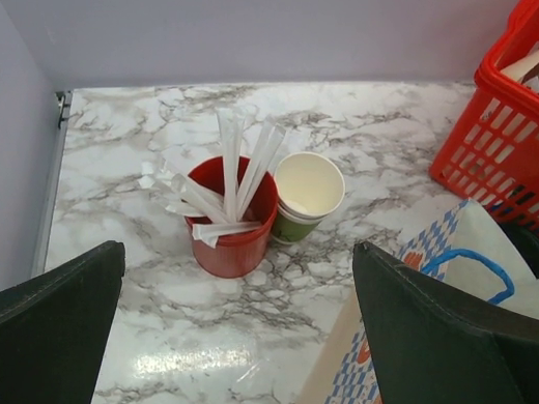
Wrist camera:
lateral correction for the red cup = left
fingertips to the red cup along approach axis = 17 cm
